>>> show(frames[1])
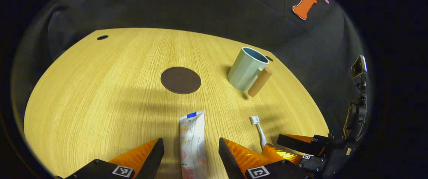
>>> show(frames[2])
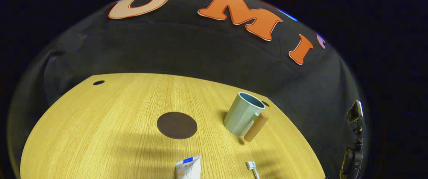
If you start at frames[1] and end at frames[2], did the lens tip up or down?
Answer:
up
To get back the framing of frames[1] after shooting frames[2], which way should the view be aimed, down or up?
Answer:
down
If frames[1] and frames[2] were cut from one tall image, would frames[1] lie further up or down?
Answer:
down
